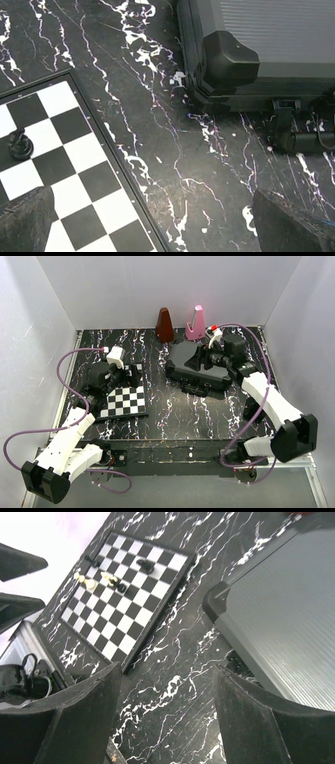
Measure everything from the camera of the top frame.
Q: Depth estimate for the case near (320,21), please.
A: 398 mm or so.
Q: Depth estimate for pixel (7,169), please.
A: 341 mm or so.
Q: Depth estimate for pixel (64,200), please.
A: 338 mm or so.
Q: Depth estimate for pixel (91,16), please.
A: 464 mm or so.
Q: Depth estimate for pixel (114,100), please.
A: 420 mm or so.
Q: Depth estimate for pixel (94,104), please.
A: 413 mm or so.
